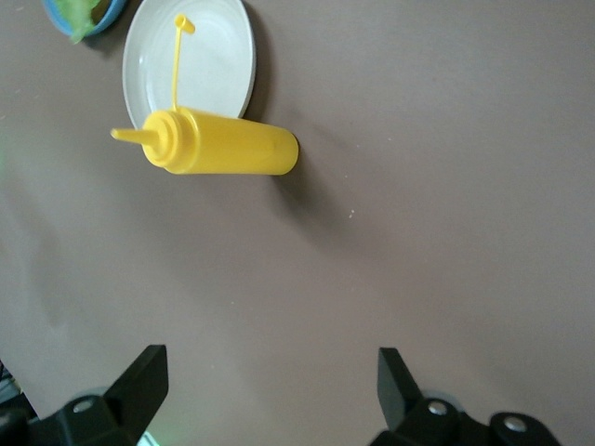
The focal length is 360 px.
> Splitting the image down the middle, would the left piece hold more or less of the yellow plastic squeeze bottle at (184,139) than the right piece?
more
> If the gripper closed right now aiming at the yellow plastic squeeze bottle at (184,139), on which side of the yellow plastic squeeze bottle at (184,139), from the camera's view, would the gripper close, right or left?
right
